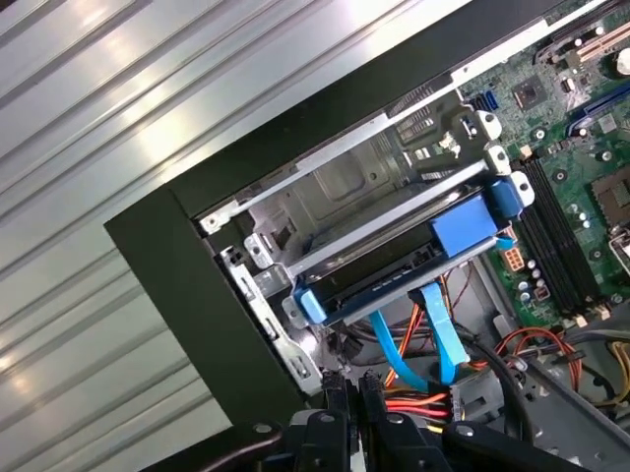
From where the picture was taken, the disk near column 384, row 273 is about 7.6 in away.
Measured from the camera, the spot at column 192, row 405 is 14.6 in away.
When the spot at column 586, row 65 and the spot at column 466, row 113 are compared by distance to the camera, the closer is the spot at column 466, row 113.
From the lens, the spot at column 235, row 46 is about 12.8 in away.
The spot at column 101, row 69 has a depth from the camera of 12.9 in.
